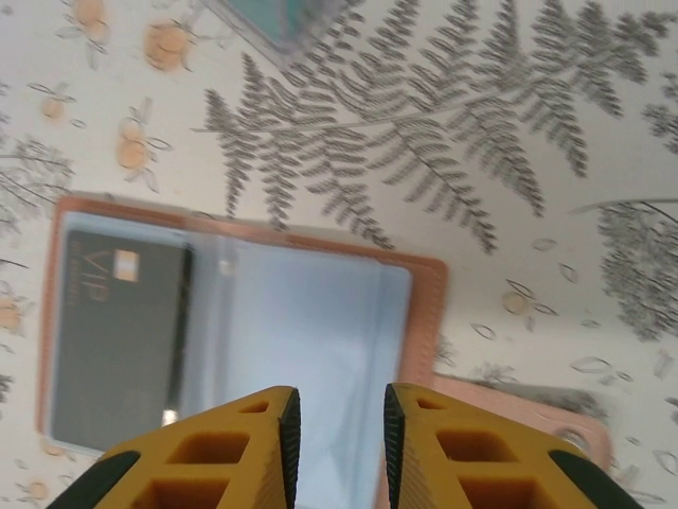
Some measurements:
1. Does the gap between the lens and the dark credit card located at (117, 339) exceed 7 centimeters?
Yes.
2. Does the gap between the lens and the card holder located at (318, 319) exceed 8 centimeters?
Yes.
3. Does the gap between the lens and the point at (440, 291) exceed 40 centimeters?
No.
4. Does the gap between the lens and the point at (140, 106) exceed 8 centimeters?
Yes.
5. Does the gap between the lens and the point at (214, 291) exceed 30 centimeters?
No.
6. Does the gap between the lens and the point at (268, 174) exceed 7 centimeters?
Yes.
